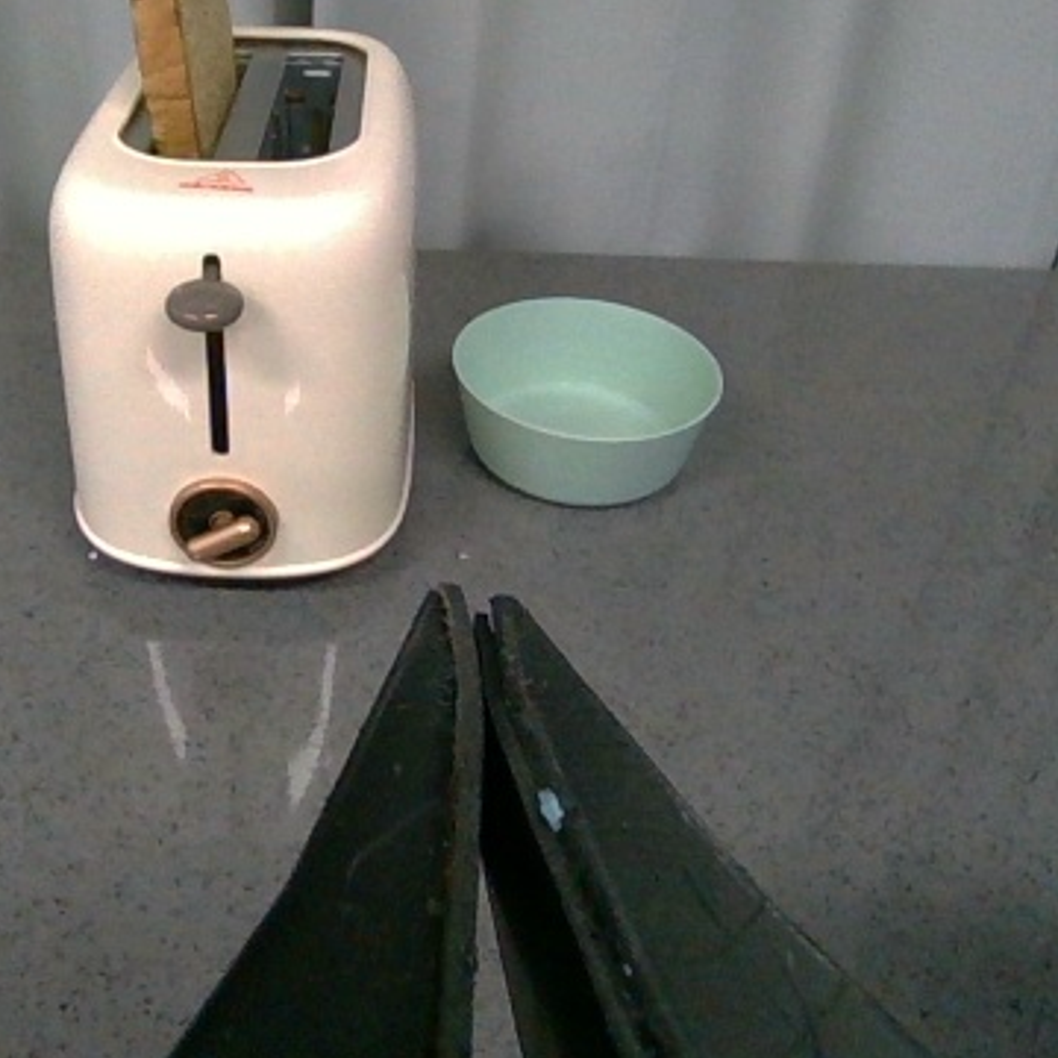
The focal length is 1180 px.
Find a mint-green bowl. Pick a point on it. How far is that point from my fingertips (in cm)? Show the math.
Where the fingertips would meet: pixel (460, 634), depth ≈ 10.2 cm
Mint-green bowl: pixel (589, 398), depth ≈ 57.7 cm
Ahead = object depth − fingertip depth = 57.7 − 10.2 = 47.5 cm
Right of the fingertips ≈ 10.5 cm
Down from the fingertips ≈ -1.6 cm
Total distance = √(ahead² + right² + down²) = √(47.5² + 10.5² + (-1.6)²) = 48.7 cm
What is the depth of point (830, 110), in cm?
67.9
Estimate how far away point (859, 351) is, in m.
0.638
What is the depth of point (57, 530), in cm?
48.7
